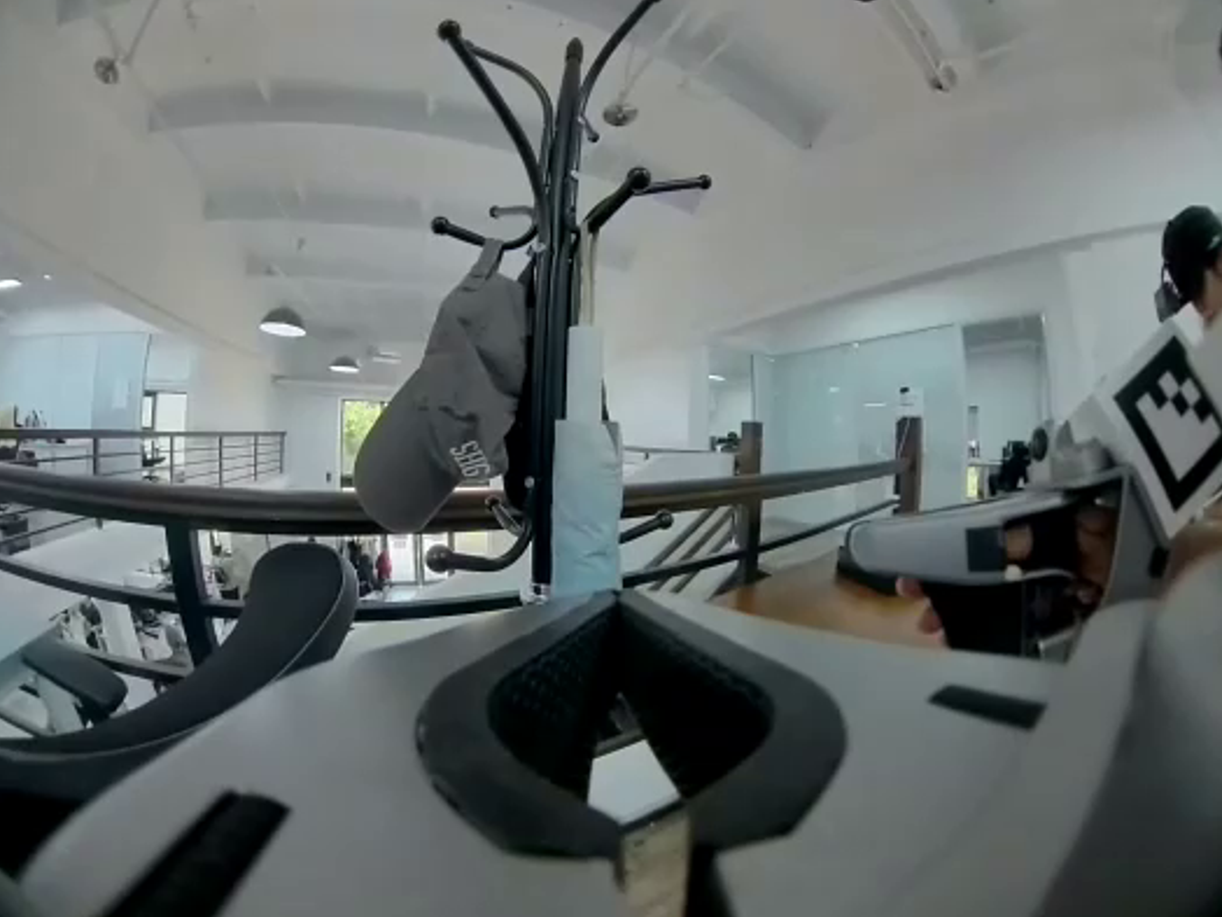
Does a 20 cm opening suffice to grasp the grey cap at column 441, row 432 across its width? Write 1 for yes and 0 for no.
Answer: 1
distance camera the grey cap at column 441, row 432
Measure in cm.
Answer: 30.8 cm
